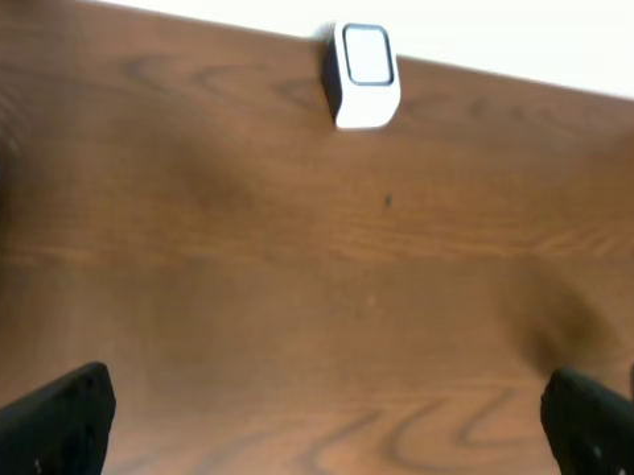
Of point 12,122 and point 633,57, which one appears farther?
point 633,57

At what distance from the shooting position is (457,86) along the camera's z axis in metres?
0.72

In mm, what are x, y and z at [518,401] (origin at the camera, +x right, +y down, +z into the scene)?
(261, 213, 543)

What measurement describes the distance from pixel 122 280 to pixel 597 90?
929 mm

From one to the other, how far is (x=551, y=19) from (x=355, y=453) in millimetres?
691

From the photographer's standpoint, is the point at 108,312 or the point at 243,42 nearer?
the point at 108,312

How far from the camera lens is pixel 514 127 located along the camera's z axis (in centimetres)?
72.5

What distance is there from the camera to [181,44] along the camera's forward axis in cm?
57.7

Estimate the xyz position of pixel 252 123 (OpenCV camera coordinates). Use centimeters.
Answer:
(-8.4, -15.0, 56.7)

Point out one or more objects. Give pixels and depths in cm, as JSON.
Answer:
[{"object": "scanner", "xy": [365, 74], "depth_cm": 57.1}]

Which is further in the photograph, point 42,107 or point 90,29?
point 90,29

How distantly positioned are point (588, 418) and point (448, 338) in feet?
1.61

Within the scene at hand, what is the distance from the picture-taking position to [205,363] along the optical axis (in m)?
0.45

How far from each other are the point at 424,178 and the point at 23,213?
1.623 feet

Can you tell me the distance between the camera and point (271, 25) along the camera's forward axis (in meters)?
0.62

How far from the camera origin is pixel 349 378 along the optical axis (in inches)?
19.18

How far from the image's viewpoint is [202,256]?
1.591 ft

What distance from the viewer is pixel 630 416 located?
0.07 meters
